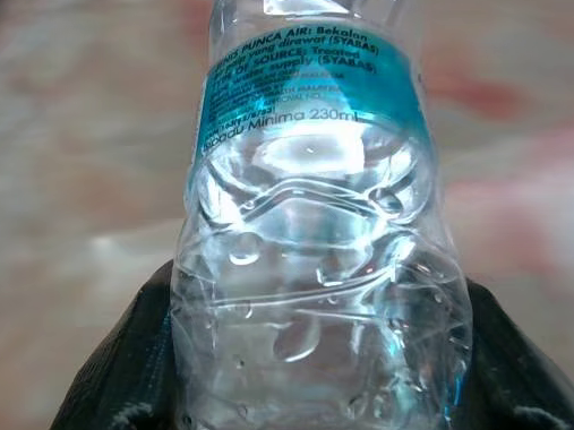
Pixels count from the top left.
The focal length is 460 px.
[INFO] point [101, 287] depth beyond point [358, 100] (mm): 69
[INFO] additional distance point [532, 246] beyond point [481, 334] (mm): 56
[INFO] distance point [31, 39] to the teal label near [311, 87] (mm): 265
[INFO] camera-to-teal label near [311, 87] distance (mm): 85
[INFO] lens-to-point [31, 39] distance (mm): 277
[INFO] depth reading for point [263, 420] (mm): 65
